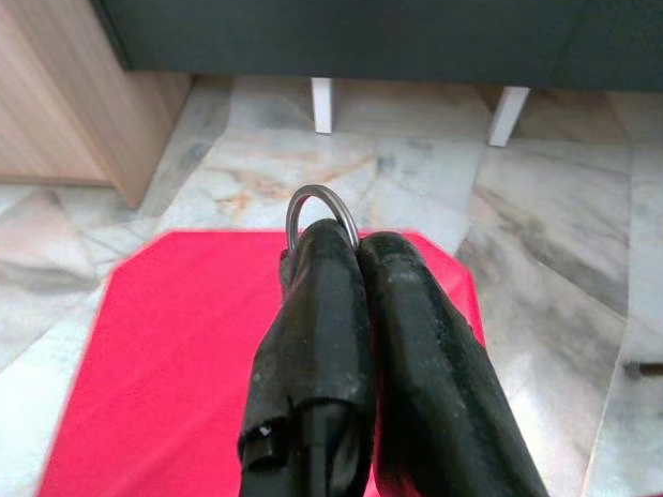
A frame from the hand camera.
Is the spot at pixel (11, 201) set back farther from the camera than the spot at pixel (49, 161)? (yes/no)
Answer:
Yes.
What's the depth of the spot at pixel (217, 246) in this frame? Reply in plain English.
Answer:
I'd estimate 324mm.
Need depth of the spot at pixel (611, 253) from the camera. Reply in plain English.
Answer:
Roughly 835mm.
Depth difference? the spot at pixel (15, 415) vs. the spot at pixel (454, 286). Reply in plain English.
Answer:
Depth difference is 383mm.
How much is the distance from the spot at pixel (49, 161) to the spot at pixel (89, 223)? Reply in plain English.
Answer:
approx 144mm
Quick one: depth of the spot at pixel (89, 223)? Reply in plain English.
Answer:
Approximately 885mm.
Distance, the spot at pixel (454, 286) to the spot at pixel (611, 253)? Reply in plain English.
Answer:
Just about 706mm.
